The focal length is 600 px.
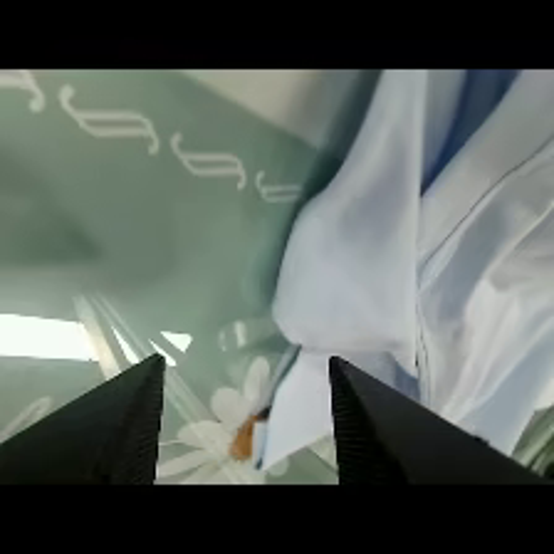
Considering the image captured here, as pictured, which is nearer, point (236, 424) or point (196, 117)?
point (196, 117)

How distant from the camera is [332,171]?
0.216 metres

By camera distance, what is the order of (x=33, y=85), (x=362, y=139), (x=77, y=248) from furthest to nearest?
(x=362, y=139) → (x=77, y=248) → (x=33, y=85)

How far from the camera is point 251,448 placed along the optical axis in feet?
0.977

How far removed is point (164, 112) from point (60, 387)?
0.302 ft

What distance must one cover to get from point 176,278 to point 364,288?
0.092m

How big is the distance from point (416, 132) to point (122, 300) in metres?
0.129

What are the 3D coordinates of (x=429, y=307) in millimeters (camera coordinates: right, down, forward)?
(96, 12, 335)

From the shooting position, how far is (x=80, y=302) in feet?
0.575

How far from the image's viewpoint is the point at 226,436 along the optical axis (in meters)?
0.274

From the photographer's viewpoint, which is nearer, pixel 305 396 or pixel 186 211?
pixel 186 211

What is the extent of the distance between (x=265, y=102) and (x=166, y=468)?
160 millimetres

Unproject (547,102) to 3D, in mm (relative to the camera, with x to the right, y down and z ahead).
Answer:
(139, -88, 285)

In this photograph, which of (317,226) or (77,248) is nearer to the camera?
(77,248)

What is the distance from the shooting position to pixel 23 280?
0.521 ft

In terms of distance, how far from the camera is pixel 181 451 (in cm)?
25.6

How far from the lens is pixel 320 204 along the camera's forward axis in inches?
8.64

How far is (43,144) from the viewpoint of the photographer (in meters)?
0.142

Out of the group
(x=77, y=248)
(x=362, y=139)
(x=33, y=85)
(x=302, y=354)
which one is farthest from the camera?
(x=302, y=354)

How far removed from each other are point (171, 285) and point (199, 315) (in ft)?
0.070

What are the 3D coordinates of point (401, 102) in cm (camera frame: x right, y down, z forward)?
(5.2, -6.7, 21.6)

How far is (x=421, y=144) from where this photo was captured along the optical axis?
0.236 meters
